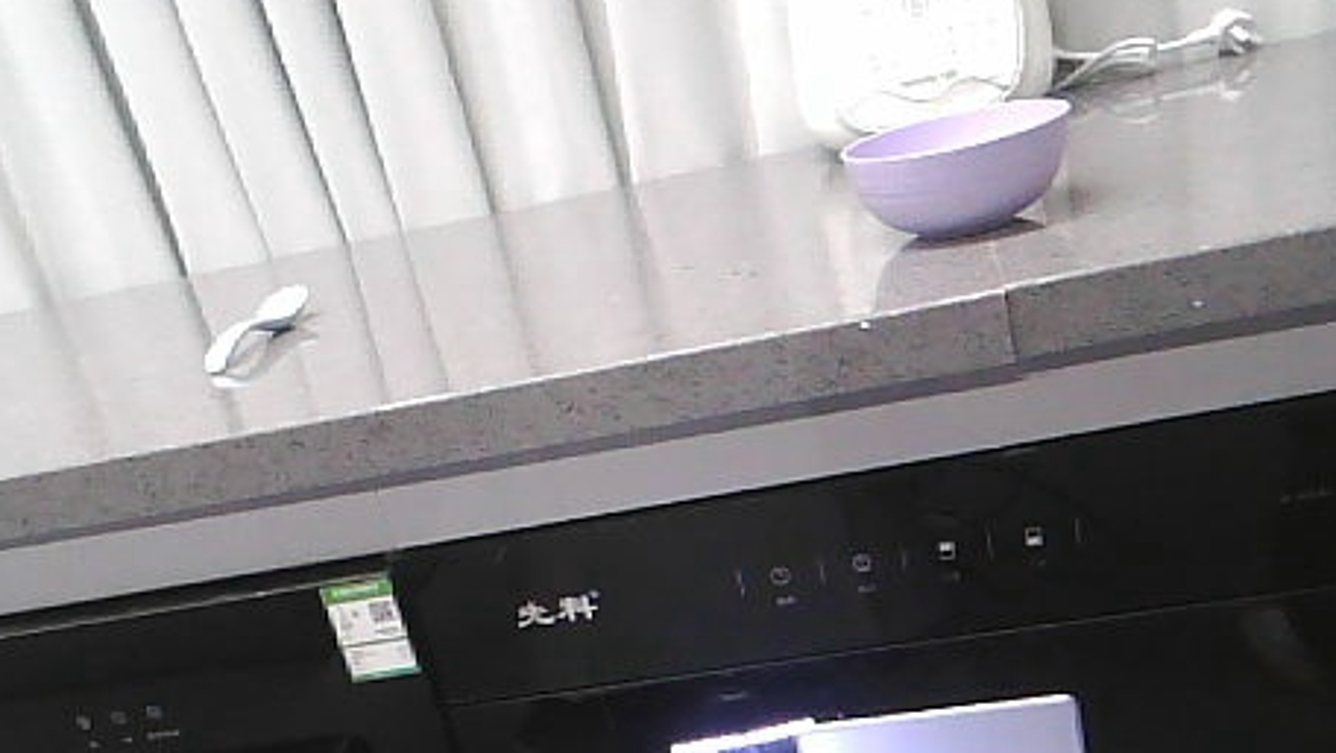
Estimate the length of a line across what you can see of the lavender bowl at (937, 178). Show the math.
Real span ≈ 11.3 cm
Endpoints: (862, 196), (1062, 150)
Span in the image = √((1062 - 862)² + (196 - 150)²) = 205 px
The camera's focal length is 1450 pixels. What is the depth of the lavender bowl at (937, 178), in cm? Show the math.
Distance from the camera = focal length · real span / span in the image = 1450 · 11.3 / 205 = 79.9 cm
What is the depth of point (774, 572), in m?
0.83
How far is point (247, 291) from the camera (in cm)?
128.9
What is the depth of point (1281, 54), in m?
1.19
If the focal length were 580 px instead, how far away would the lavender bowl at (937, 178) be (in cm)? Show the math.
Distance from the camera = focal length · real span / span in the image = 580 · 11.3 / 205 = 32.0 cm
